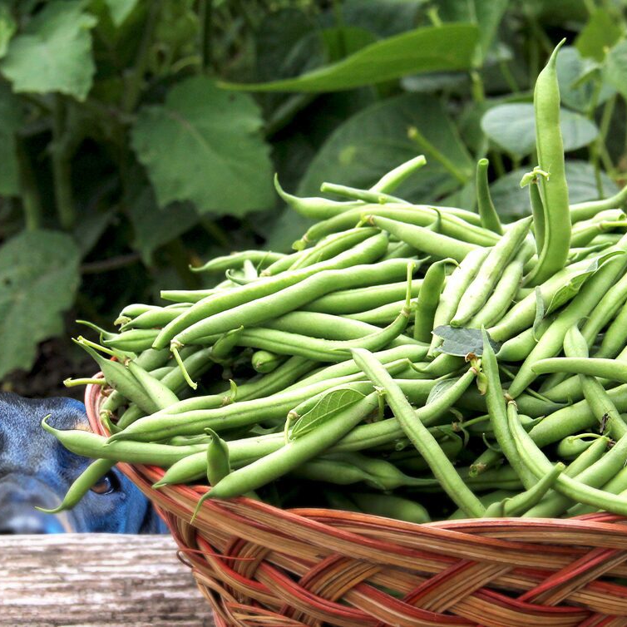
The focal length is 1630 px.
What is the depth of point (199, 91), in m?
1.357
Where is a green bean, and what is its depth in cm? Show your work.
Location: (555, 175)
Edges: (552, 273), (555, 48)
Size in pixels = √((555 - 552)² + (273 - 48)²) = 225 px
Real size ≈ 10.8 cm
Depth = focal length · real size / size in pixels = 1630 · 10.8 / 225 = 78.2 cm
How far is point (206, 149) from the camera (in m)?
1.313
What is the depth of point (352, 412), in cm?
74.3
